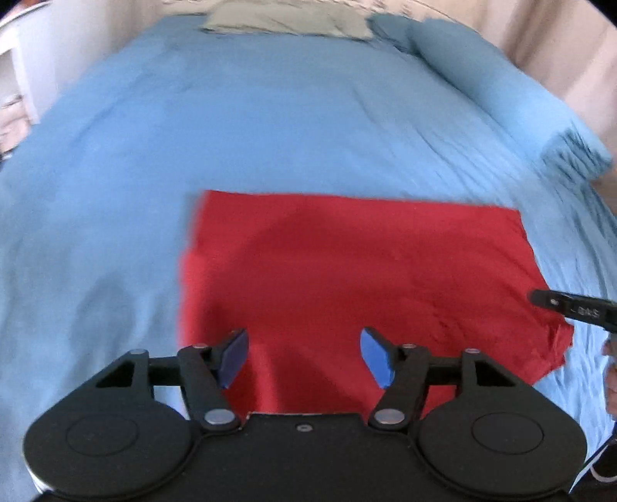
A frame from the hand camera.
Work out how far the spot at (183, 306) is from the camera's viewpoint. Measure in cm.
22.5cm

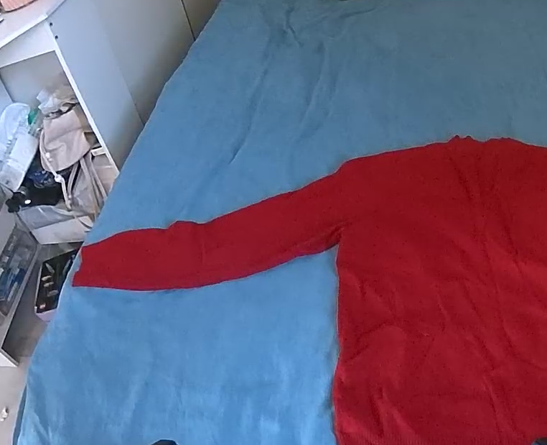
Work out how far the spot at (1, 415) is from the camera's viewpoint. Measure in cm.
120.6cm

